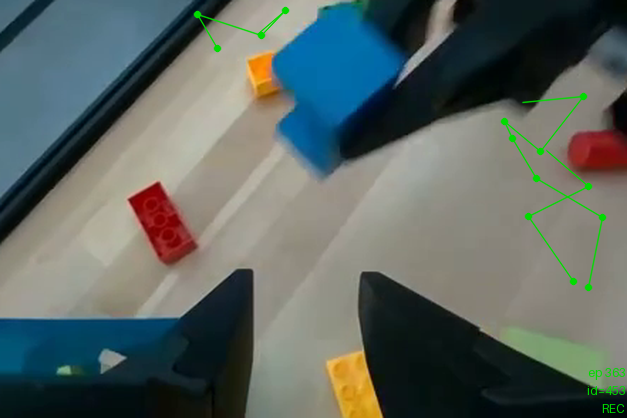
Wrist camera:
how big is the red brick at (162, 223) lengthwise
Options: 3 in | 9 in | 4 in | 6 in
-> 3 in
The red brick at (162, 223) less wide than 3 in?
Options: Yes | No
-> Yes
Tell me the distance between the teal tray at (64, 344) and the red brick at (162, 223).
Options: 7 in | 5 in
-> 5 in
